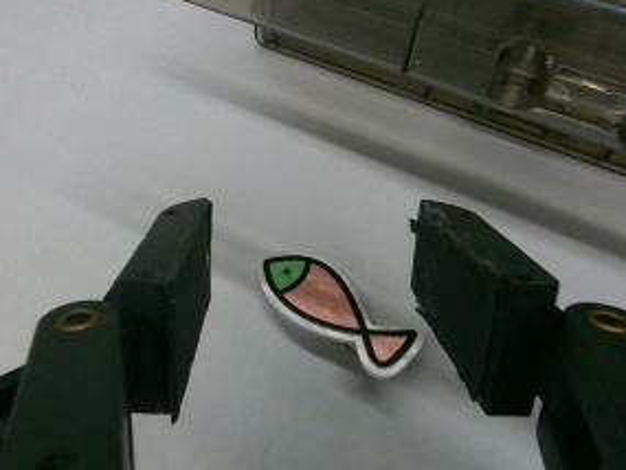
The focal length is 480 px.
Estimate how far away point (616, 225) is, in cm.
17.1
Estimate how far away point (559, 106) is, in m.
0.092
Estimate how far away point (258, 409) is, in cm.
13.8
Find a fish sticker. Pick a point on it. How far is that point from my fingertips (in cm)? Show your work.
Where the fingertips would meet: at (309, 233), depth ≈ 11.2 cm
Fish sticker: at (313, 295), depth ≈ 15.0 cm
Forward = object depth − fingertip depth = 15.0 − 11.2 = 3.8 cm
Right of the fingertips ≈ 0.4 cm
Down from the fingertips ≈ 2.1 cm
Total distance = √(forward² + right² + down²) = √(3.8² + 0.4² + 2.1²) = 4.4 cm
